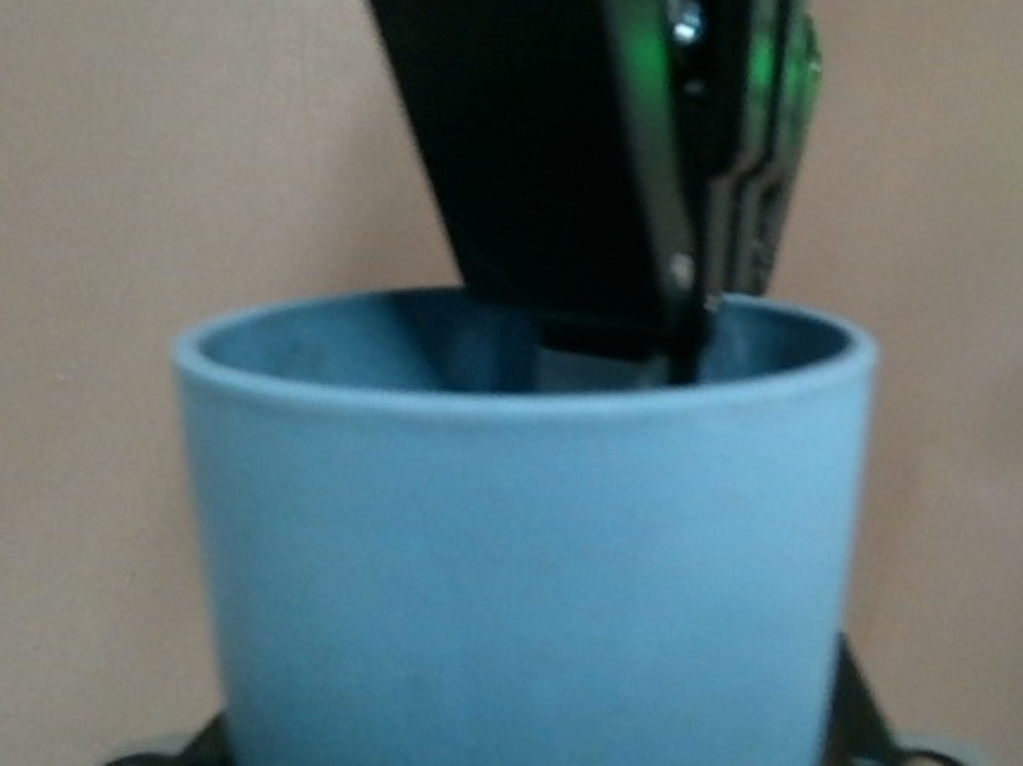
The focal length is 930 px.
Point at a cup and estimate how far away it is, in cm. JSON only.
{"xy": [525, 621], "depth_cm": 8.1}
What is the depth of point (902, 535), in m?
0.60
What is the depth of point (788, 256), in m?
0.58
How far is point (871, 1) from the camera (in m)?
0.62
